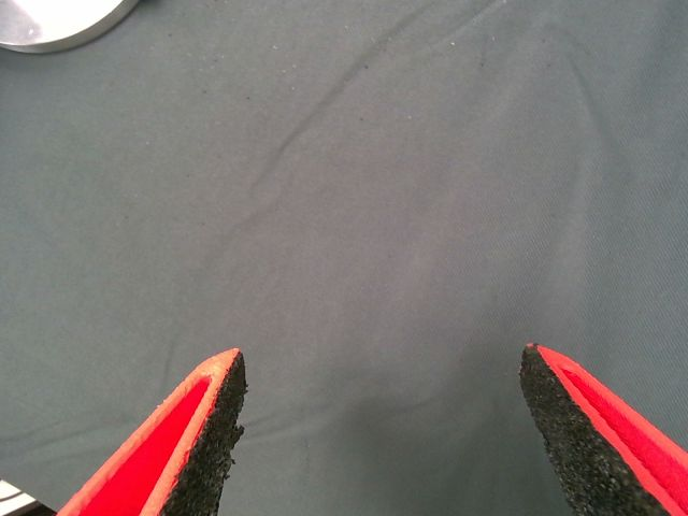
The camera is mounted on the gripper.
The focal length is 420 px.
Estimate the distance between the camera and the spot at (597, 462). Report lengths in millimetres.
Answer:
70 millimetres.
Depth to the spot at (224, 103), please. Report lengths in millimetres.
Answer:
186 millimetres.
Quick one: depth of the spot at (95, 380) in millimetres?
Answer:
193 millimetres.
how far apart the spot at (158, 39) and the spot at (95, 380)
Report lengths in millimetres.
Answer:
161 millimetres.
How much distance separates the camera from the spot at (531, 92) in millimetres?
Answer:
173 millimetres.
